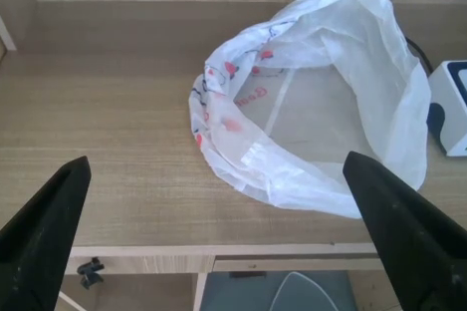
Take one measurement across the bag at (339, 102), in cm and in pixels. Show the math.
Actual size ≈ 25.7 cm
Opposite edges: (210, 167), (420, 62)
Apparent size = √((420 − 210)² + (167 − 62)²) = 235 px
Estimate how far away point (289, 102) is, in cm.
44.9
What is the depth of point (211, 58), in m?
0.416
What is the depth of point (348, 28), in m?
0.426
